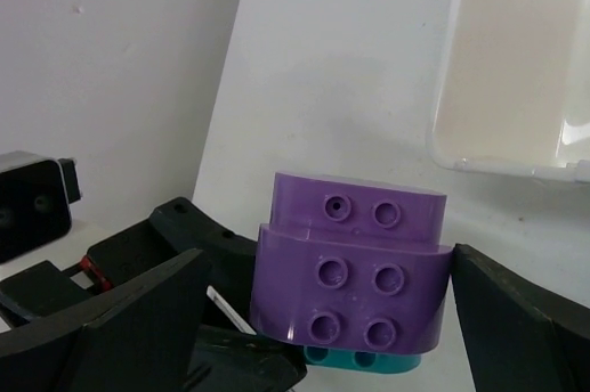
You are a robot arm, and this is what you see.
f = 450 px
Thinking about the purple brick at [340, 205], would the white tray at [574, 74] need to go farther away from the camera or closer to the camera to end up in the same spot?
closer
Left or right: which lateral move takes the gripper toward the white tray at [574, 74]?
right
Moving the white tray at [574, 74] toward the purple lego at [350, 275]: is that a move to the left or to the right in this view?
left
Direction in the image for moving the purple lego at [350, 275] to the white tray at [574, 74]? Answer up or down.
up
The purple brick at [340, 205] stays put; if you carried the white tray at [574, 74] there, would you move it right or left across the image?
left
Using the white tray at [574, 74] as the origin, is the purple brick at [340, 205] up or down along the image's vertical axis?
down
